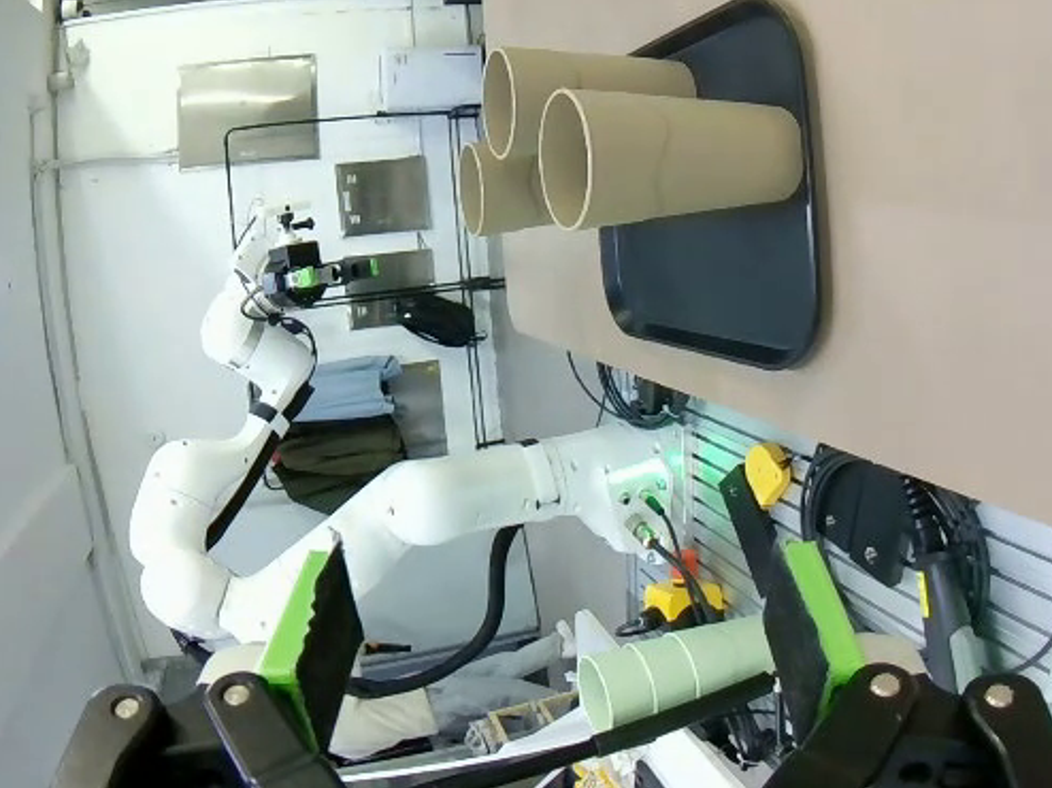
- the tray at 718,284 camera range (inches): 23.7
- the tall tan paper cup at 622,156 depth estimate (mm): 423
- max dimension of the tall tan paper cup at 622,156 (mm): 170
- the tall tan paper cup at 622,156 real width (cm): 7.0
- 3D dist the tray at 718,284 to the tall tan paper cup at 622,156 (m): 0.211
